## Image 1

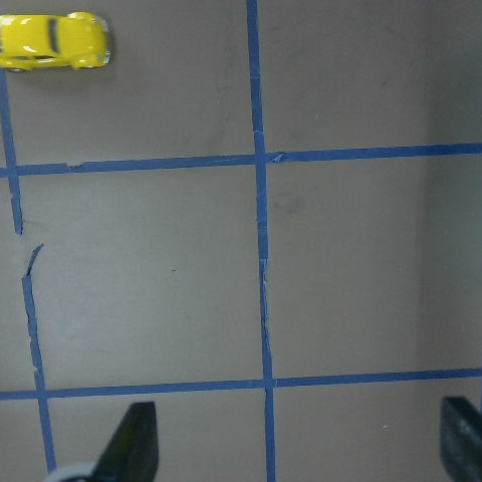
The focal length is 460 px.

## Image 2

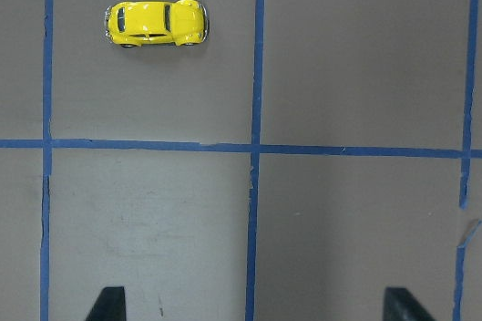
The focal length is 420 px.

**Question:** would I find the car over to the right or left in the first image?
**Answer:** left

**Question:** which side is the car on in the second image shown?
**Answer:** left

